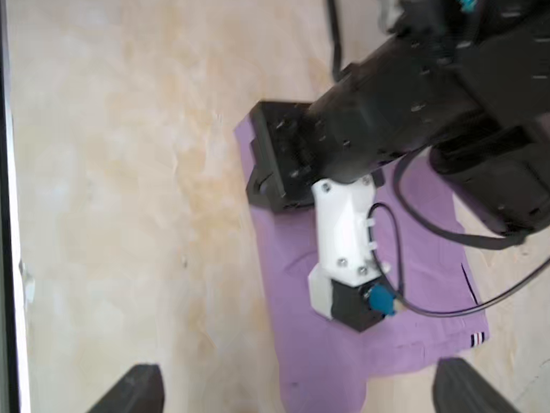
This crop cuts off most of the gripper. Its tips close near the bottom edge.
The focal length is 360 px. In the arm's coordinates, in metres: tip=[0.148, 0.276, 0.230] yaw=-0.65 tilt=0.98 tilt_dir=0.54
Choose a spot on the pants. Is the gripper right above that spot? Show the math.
Pants: pixel (295, 341)
Spot straight below the gripper: (154, 368)
Offset right in the image ≈ 0.122 m
Offset up in the image ≈ 0.020 m
Image right, in the arm's axes = (cos(yaw), sin(yaw)) = (cos(-0.65), sin(-0.65)) = (0.796, -0.605)
Image up, in the arm's axes = (-sin(yaw), cos(yaw)) = (0.605, 0.796)
Move = offset right × image right + offset up × image up = 0.122 × (0.796, -0.605) + 0.020 × (0.605, 0.796) = (0.109, -0.058) m
Goal = tip + move = (0.148, 0.276) + (0.109, -0.058) = (0.257, 0.218) m
Distance to move = √(0.109² + (-0.058)²) = 0.123 m
Lined up (within 0.02 m)? 0.123 ≥ 0.02, so no
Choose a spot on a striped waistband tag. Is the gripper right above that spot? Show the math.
Striped waistband tag: pixel (479, 339)
Spot straight below the gripper: (154, 368)
Offset right in the image ≈ 0.383 m
Offset up in the image ≈ 0.028 m
Image right, in the arm's axes = (cos(yaw), sin(yaw)) = (cos(-0.65), sin(-0.65)) = (0.796, -0.605)
Image up, in the arm's axes = (-sin(yaw), cos(yaw)) = (0.605, 0.796)
Move = offset right × image right + offset up × image up = 0.383 × (0.796, -0.605) + 0.028 × (0.605, 0.796) = (0.322, -0.209) m
Goal = tip + move = (0.148, 0.276) + (0.322, -0.209) = (0.470, 0.067) m
Distance to move = √(0.322² + (-0.209)²) = 0.384 m
Lined up (within 0.02 m)? 0.384 ≥ 0.02, so no
